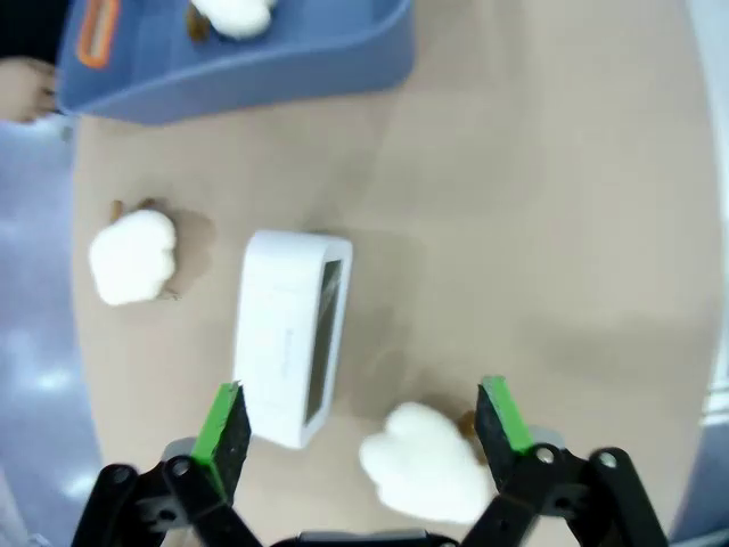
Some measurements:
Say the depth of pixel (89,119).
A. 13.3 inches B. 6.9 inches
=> A
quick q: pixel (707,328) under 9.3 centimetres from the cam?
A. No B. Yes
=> A
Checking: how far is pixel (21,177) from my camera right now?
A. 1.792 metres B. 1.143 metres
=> B
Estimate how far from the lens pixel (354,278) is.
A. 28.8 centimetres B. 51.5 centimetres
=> A
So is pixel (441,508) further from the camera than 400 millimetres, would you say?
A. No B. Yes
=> A
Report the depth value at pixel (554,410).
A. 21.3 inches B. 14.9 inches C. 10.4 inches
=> C
